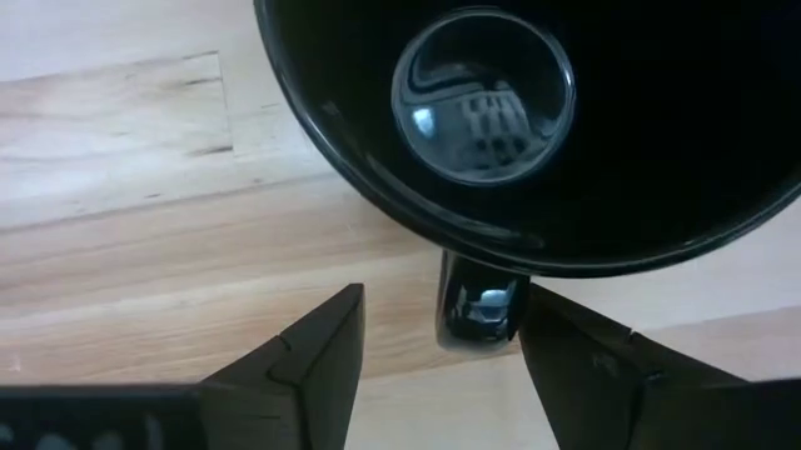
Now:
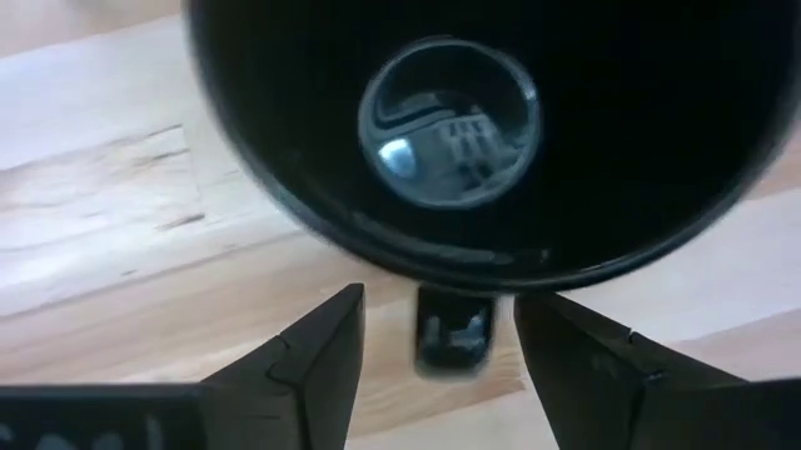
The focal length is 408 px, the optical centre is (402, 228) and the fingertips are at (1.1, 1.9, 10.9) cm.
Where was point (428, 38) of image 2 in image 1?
[475, 6]
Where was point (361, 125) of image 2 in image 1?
[394, 87]
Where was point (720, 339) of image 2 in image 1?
[720, 326]
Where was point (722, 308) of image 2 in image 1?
[728, 296]
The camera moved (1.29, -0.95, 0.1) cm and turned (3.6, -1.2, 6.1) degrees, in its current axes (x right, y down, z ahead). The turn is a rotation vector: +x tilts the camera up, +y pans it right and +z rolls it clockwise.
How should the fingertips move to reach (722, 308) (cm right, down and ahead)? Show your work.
In image 1: (728, 296)
Lens distortion: small
Without the rotation = (728, 296) rotated by (-3.6, 1.2, -6.1) degrees = (753, 287)
Parallax in x = 753 - 722 = 31 px
Pixels from centre = 753 - 402 = 351 px
Depth = (focal length * move right - pixels from centre * move ahead) / parallax = (408 * 1.29 - 351 * 0.1) / 31 = (526.32 - 35.1) / 31 = 491.22 / 31 = 15.8 cm
Right of the camera ~ 12.6 cm
Down from the camera ~ 3.2 cm
Offset = (right, down, depth) - fingertips = (12.6, 3.2, 15.8) - (1.1, 1.9, 10.9) = (11.5, 1.3, 4.9) cm
Between the fingers? no
